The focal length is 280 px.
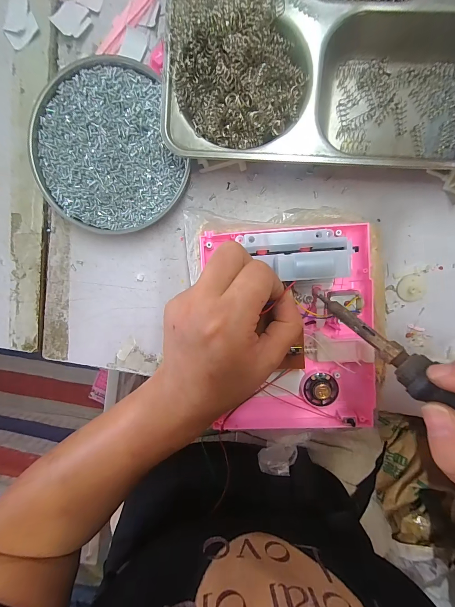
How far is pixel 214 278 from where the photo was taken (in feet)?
0.556

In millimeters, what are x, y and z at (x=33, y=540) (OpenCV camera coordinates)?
(-142, 173, 207)

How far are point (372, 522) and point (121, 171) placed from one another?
1.584ft

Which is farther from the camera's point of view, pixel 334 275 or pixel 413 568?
pixel 413 568

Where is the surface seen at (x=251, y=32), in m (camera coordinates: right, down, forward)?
(0.018, -0.195, 0.204)

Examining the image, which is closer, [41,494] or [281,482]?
[41,494]

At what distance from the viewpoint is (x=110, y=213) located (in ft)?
0.836

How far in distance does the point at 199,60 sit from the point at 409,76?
6.77 inches

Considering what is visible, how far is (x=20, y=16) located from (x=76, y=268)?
0.213 meters

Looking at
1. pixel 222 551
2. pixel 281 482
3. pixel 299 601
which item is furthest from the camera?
pixel 281 482

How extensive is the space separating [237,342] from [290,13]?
237 millimetres

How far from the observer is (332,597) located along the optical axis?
175 mm

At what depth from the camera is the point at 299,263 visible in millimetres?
195

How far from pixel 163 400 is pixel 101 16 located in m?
0.324

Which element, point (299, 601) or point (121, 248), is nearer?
point (299, 601)

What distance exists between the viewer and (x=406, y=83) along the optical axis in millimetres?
232

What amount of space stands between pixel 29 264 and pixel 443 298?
0.389 meters

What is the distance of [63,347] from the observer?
11.38 inches

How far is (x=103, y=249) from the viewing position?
0.891 ft

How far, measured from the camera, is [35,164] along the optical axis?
9.54 inches

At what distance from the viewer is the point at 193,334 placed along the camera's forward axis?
16.7 cm

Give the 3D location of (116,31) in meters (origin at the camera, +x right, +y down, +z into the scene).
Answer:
(-0.095, -0.233, 0.242)

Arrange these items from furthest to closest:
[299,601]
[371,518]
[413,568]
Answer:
1. [413,568]
2. [371,518]
3. [299,601]
